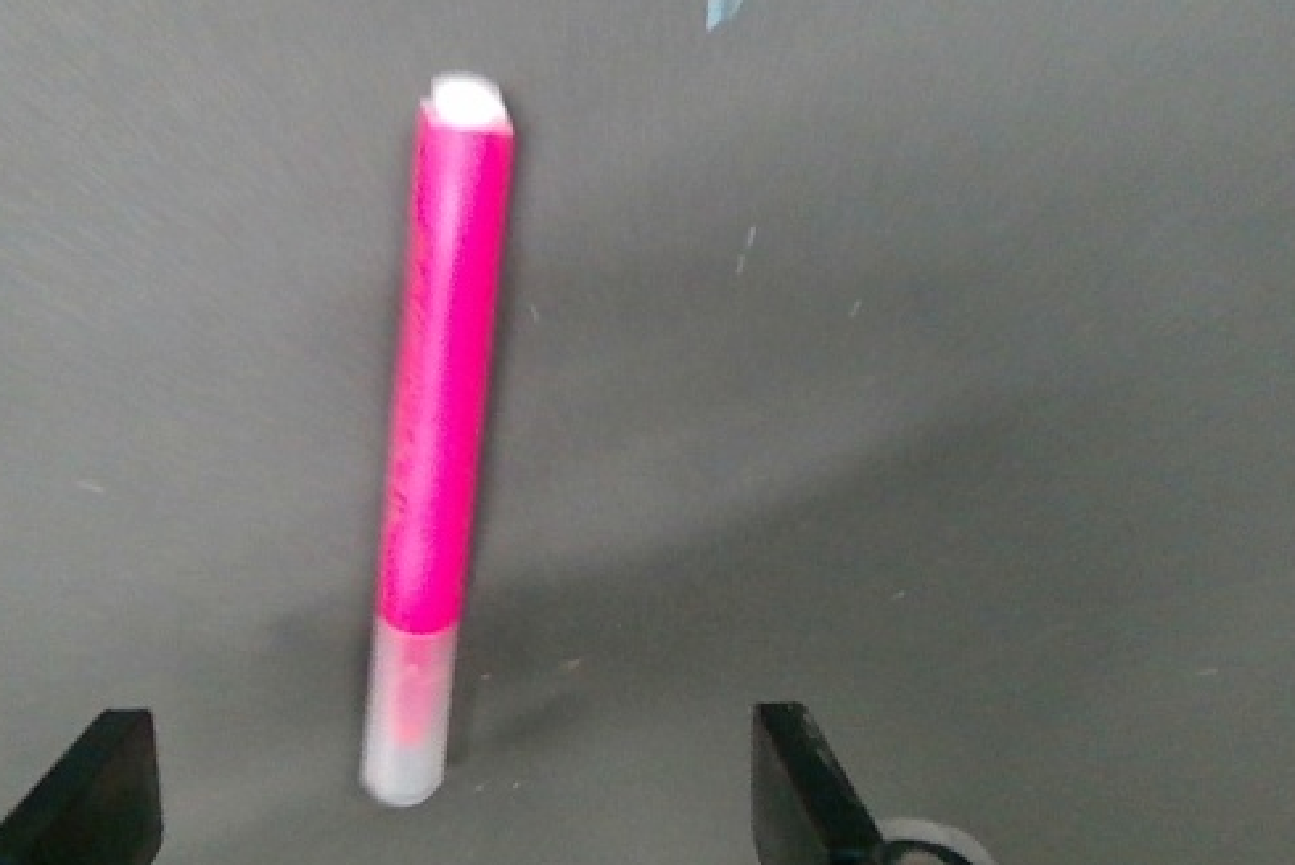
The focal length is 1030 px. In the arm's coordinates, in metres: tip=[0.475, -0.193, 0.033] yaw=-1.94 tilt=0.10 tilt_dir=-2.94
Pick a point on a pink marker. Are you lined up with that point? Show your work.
Pink marker: at (466, 138)
Spot straight below the gripper: (461, 667)
Error right in the picture ≈ 0.004 m
Error up in the picture ≈ 0.101 m
Picture right, in the arm's axes = (cos(yaw), sin(yaw)) = (cos(-1.94), sin(-1.94)) = (-0.361, -0.933)
Picture up, in the arm's axes = (-sin(yaw), cos(yaw)) = (0.933, -0.361)
Move = error right · picture right + error up · picture up = 0.004 · (-0.361, -0.933) + 0.101 · (0.933, -0.361) = (0.093, -0.040) m
New position = tip + move = (0.475, -0.193) + (0.093, -0.040) = (0.568, -0.233) m
Distance to move = √(0.093² + (-0.040)²) = 0.101 m
Lined up (within 0.02 m)? 0.101 ≥ 0.02, so no
